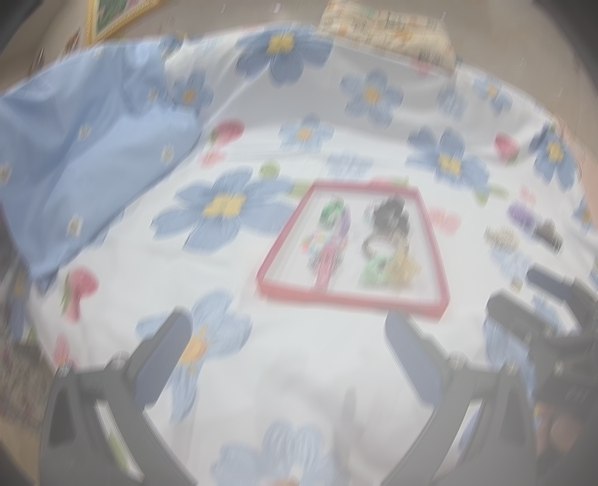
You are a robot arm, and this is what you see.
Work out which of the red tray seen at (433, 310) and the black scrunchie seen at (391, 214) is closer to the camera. Weighing the red tray seen at (433, 310) against the black scrunchie seen at (391, 214) for camera distance, the nearer is the red tray.
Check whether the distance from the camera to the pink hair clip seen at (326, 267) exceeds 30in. No
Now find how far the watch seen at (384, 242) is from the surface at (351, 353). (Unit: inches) Measured in 3D, the distance from the surface at (351, 353) to the watch seen at (384, 242) is 7.9in.
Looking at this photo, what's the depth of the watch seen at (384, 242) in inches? Measured from the camera, the watch seen at (384, 242) is 12.5in away.
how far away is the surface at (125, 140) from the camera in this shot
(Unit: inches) From the viewpoint of this photo, the surface at (125, 140) is 17.4in away.
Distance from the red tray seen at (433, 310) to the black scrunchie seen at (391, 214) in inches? From the black scrunchie seen at (391, 214) to the red tray seen at (433, 310) it is 7.6in.
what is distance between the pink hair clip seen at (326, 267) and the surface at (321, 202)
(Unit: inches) As the crow flies, the pink hair clip seen at (326, 267) to the surface at (321, 202) is 7.2in.
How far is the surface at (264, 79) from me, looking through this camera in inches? The camera sees the surface at (264, 79) at a depth of 20.6in.
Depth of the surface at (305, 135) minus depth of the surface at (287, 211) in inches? The camera's distance to the surface at (305, 135) is greater than its distance to the surface at (287, 211) by 6.8in.
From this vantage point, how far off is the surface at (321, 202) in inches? From the viewpoint of this photo, the surface at (321, 202) is 16.5in away.
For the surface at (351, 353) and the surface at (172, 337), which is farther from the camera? Of the surface at (351, 353) and the surface at (172, 337), the one sitting further away is the surface at (351, 353).
